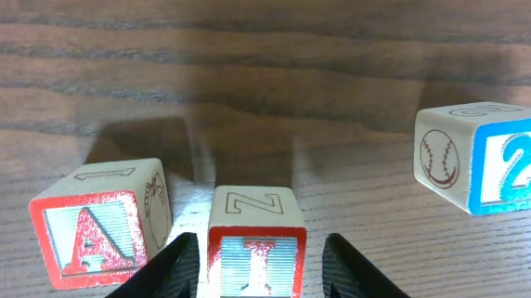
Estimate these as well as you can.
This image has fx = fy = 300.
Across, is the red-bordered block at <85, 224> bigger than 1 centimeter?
Yes
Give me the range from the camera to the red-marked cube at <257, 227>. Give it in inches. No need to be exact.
About 3 inches.
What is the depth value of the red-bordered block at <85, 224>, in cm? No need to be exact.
The depth is 8 centimeters.
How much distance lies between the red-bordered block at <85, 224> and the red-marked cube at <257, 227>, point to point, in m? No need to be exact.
The distance is about 0.05 meters.
